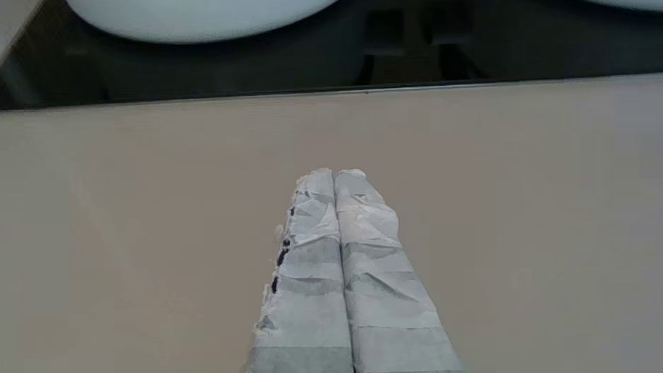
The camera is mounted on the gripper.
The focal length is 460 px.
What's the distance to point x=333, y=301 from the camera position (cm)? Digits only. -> 8.6
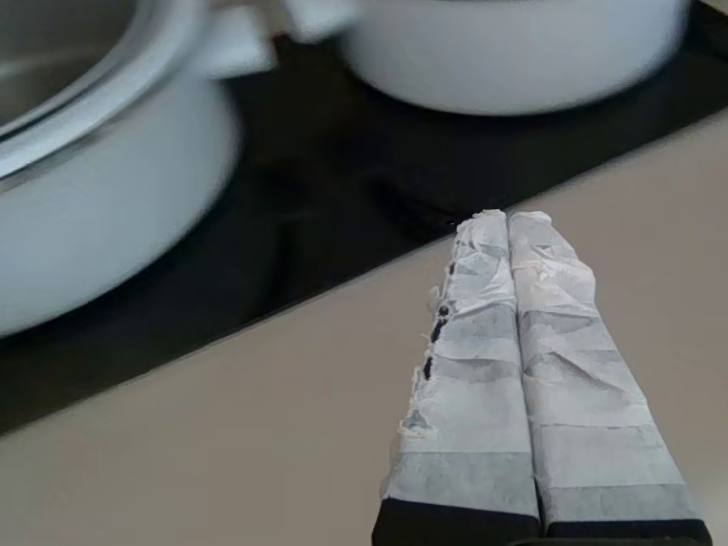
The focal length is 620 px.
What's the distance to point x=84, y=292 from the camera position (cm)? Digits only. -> 43.4
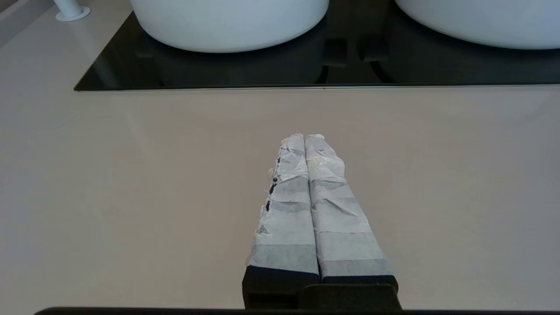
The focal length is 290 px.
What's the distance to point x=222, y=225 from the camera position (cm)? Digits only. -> 24.8
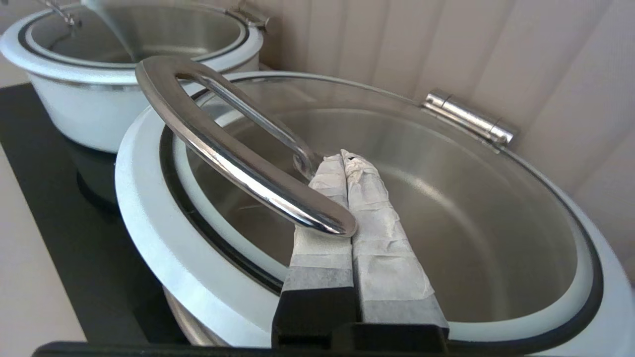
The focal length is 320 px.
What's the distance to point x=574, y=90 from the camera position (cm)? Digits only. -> 31.6
